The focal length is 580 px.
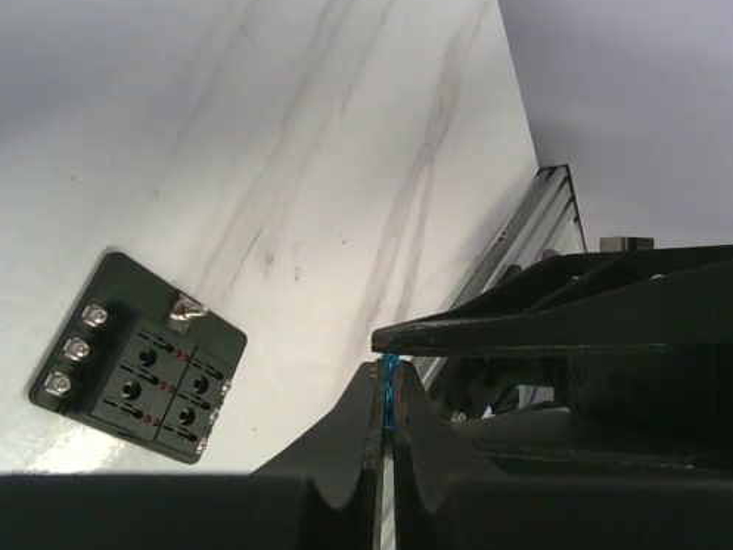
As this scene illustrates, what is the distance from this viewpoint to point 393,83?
16.94 inches

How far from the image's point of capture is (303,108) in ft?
1.159

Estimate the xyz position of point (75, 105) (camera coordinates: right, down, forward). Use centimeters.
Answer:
(-12.0, -7.0, 24.5)

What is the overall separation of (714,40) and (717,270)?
20.40 inches

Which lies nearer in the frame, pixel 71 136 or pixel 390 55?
pixel 71 136

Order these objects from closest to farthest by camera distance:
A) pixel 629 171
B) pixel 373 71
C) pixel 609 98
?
pixel 373 71 → pixel 609 98 → pixel 629 171

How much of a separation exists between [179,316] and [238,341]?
39 mm

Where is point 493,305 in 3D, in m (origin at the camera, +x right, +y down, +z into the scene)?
(0.038, 0.009, 0.172)

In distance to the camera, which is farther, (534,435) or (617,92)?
(617,92)

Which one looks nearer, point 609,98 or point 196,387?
point 196,387

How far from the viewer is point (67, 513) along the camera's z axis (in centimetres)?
3.4

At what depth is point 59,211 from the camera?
0.238 meters

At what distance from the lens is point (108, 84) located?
0.257 m

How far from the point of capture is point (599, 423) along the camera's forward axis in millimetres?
164

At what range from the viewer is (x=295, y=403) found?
1.114ft

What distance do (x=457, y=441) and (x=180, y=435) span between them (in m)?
0.201

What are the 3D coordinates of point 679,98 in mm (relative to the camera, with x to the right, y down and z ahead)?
(318, -180, 577)

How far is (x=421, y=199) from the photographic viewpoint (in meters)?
0.455

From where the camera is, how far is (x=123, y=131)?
0.856 ft

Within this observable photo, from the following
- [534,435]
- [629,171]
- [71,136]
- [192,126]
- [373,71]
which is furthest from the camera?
[629,171]

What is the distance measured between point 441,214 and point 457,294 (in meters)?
0.072

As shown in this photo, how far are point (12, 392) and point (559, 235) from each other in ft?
1.987

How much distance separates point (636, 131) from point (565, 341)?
57.0 cm
